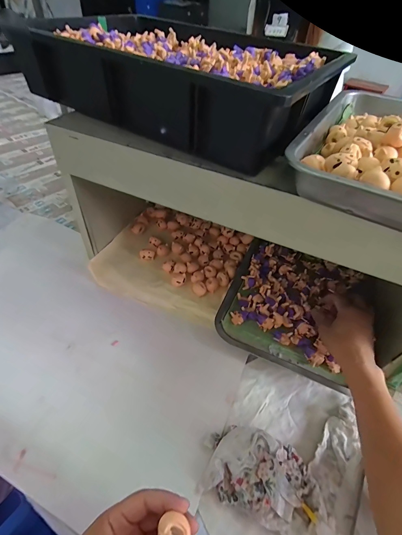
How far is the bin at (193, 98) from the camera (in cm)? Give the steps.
Opposite edges: (31, 44), (329, 100)
Real size ≈ 46.3 cm
Size in pixels = √((329 - 31)² + (100 - 44)²) = 303 px
Focal length ≈ 270 px
Depth = focal length × real size / size in pixels = 270 × 46.3 / 303 = 41.3 cm
